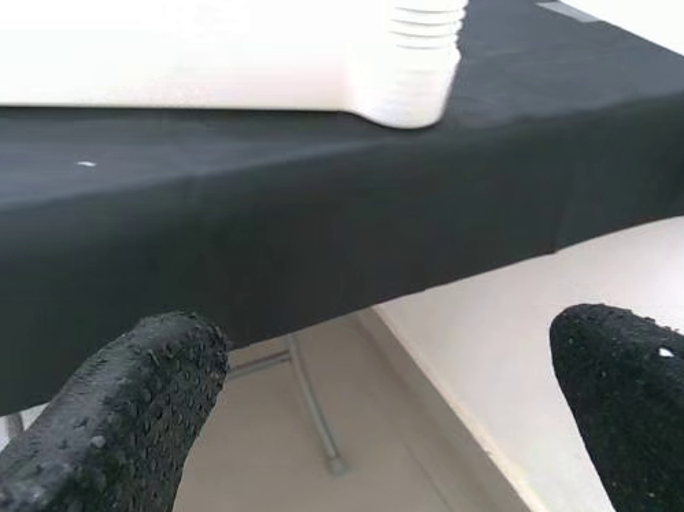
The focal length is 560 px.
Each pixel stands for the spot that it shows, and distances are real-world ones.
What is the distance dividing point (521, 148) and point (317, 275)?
15.2cm

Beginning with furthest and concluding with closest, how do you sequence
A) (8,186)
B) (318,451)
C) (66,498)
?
(318,451)
(8,186)
(66,498)

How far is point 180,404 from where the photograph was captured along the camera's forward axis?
3.15 inches

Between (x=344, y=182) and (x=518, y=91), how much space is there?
0.149 metres

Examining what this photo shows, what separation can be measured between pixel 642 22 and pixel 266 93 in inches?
15.22

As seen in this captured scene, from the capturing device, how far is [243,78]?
28.7cm

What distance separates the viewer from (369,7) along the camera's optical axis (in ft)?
0.903

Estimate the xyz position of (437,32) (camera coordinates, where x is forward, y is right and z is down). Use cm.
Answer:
(28.4, 4.8, -11.3)

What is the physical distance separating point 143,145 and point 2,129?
0.221ft

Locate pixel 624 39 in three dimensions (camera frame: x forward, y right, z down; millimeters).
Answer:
(477, 240, -184)

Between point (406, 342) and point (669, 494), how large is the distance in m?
0.876

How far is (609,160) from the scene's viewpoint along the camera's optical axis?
396 millimetres

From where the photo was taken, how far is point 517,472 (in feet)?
2.609

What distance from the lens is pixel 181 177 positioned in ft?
0.846

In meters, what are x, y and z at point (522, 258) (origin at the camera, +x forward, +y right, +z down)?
(0.403, 0.131, 0.002)

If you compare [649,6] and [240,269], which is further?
[649,6]

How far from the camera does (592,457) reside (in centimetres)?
8.8

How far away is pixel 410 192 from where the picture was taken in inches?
12.62

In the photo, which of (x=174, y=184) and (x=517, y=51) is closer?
(x=174, y=184)

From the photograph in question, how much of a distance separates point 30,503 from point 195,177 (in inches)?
8.61

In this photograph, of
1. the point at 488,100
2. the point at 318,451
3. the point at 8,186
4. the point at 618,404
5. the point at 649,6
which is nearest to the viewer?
the point at 618,404

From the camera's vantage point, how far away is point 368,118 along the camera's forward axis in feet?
1.031
